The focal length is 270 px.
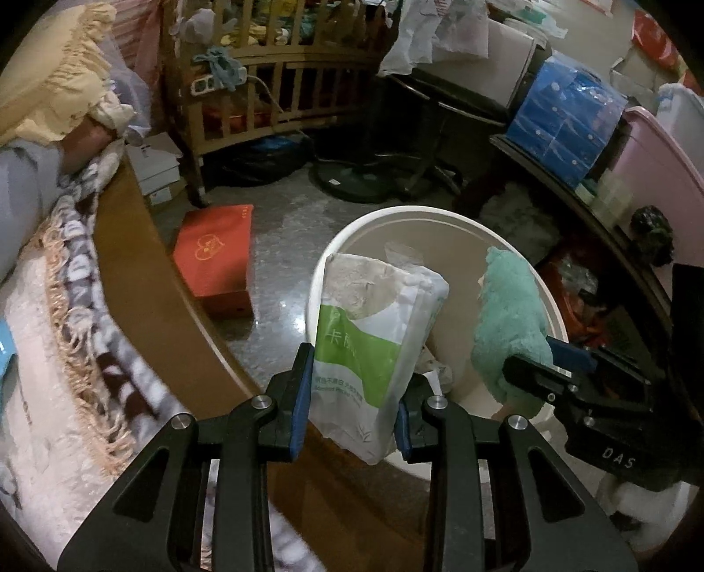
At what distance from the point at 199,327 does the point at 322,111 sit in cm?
104.0

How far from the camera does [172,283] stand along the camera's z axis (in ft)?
0.584

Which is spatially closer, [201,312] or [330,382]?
[330,382]

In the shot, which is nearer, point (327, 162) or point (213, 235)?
point (213, 235)

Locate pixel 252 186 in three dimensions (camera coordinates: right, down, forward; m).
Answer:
(-0.371, -0.388, 0.953)

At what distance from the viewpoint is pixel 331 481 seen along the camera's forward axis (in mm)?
124

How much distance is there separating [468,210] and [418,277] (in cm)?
92.1

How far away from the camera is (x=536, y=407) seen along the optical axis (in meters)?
0.133

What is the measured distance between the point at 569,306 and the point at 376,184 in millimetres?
841

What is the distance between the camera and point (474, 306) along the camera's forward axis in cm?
33.7

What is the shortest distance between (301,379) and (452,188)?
120.5cm

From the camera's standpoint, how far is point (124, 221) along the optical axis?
0.202 meters

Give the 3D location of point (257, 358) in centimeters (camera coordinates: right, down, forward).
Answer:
(-22.1, 17.2, 61.5)

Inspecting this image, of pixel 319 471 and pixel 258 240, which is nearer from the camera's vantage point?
pixel 319 471

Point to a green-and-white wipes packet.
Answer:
[373,347]

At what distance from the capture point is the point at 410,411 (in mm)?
78

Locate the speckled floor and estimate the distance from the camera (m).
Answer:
(281, 228), 0.860 m

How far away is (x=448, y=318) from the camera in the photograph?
0.385 metres

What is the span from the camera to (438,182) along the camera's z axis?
116.0 centimetres
